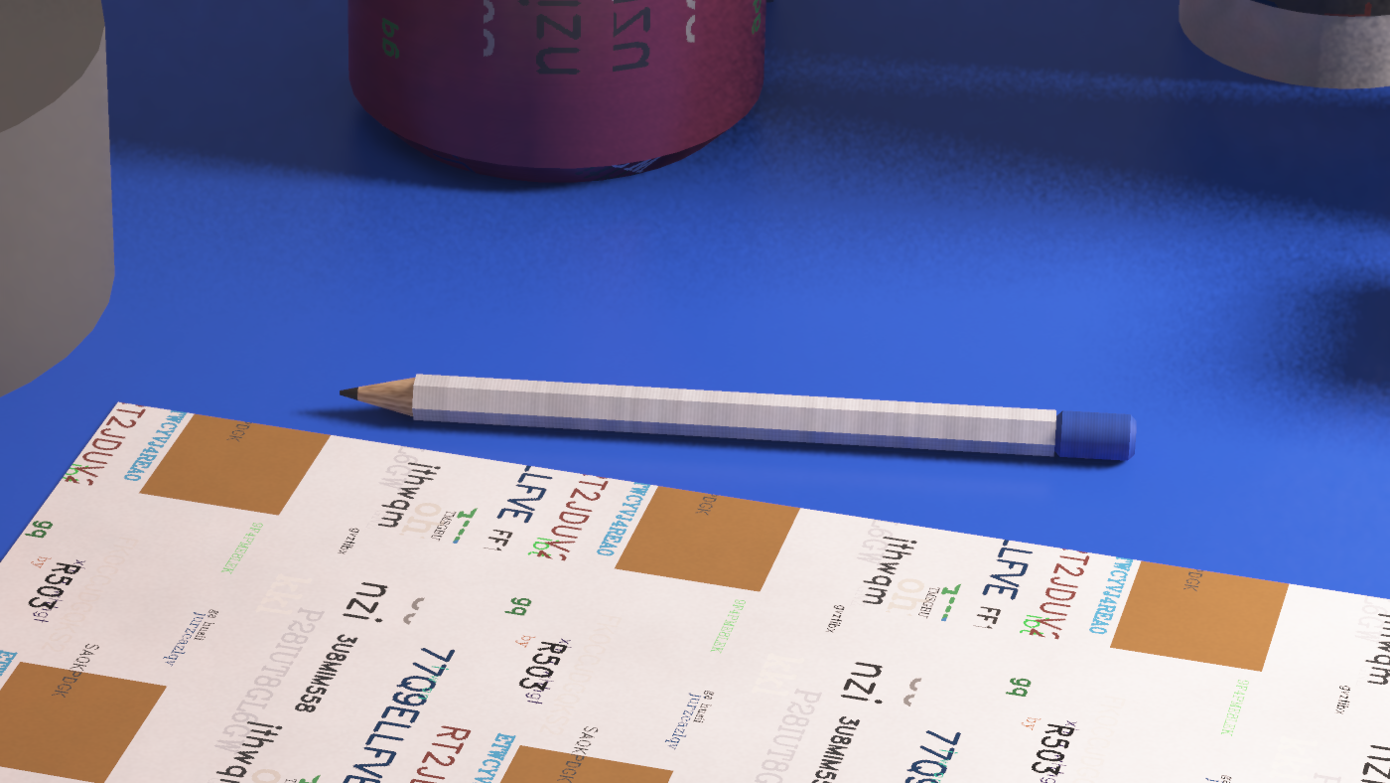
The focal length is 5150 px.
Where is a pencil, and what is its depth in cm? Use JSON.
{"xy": [756, 416], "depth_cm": 84.3}
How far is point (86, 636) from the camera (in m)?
0.790
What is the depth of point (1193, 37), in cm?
97.8
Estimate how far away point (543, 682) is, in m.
0.782
